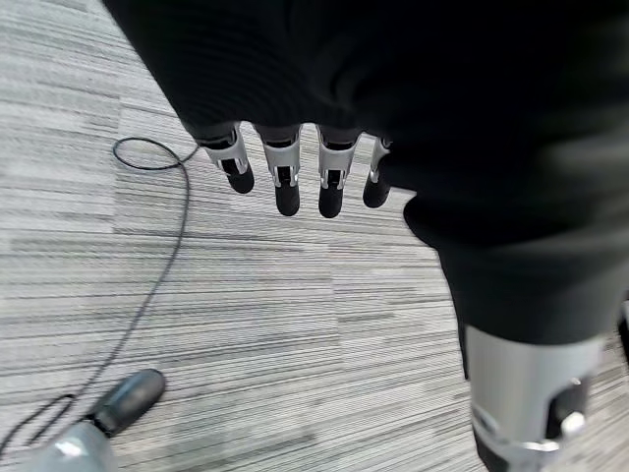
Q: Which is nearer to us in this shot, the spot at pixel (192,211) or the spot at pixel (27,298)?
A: spot at pixel (27,298)
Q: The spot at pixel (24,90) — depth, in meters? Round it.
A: 0.56
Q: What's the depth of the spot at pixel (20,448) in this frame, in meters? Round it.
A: 0.44
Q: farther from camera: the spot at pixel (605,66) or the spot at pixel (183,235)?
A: spot at pixel (183,235)
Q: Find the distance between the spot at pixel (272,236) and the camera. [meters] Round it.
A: 0.72
